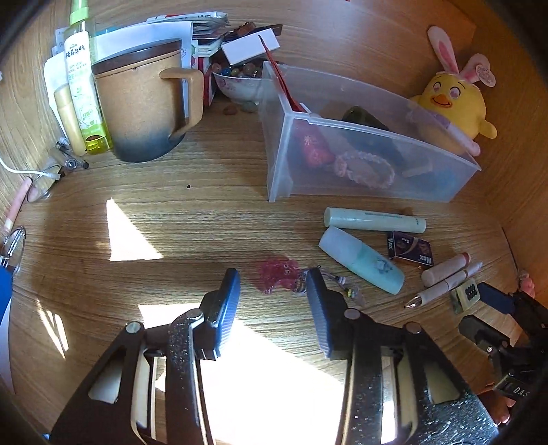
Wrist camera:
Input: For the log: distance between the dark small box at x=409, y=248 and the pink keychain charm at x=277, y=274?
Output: 11.5 cm
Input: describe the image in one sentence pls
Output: A black robot gripper reaches over a sunlit wooden surface with small tubes, a clear plastic bin, a brown mug and a yellow toy with bunny ears.
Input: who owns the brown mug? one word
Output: Unknown
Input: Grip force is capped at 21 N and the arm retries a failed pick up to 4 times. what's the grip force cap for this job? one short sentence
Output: The grip force cap is 21 N.
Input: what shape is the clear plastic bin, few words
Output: rectangular, open-topped box
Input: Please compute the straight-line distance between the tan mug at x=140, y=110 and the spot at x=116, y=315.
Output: 15.8 cm
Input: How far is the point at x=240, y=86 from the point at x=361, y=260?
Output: 24.4 cm
